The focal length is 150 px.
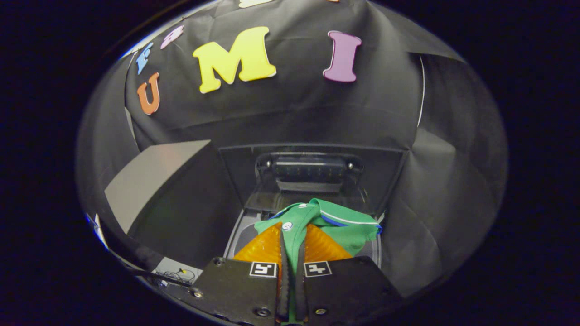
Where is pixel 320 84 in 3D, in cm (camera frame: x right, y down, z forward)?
(10.8, -38.1, 51.1)

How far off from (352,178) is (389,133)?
1.498ft

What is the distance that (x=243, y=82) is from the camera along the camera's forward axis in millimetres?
479

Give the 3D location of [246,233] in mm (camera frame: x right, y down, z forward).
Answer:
(-129, 212, 339)

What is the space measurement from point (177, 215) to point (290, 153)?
0.274 m

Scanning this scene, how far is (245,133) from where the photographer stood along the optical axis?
2.183 feet

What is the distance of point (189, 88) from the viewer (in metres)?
0.458

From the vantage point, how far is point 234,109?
22.45 inches

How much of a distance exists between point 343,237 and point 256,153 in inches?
8.72

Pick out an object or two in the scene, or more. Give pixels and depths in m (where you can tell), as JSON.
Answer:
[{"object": "washing machine", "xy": [240, 235], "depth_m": 0.325}, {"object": "green garment", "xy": [335, 219]}]

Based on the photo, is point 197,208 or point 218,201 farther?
point 218,201

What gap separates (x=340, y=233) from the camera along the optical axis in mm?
115

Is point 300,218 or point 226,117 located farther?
point 226,117

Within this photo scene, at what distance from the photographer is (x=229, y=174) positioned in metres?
0.311

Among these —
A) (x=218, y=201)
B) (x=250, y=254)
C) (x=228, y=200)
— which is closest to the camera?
(x=250, y=254)

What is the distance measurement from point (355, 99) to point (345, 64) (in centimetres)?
19.7

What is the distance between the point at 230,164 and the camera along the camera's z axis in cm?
29.4

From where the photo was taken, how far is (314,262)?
6.6 centimetres
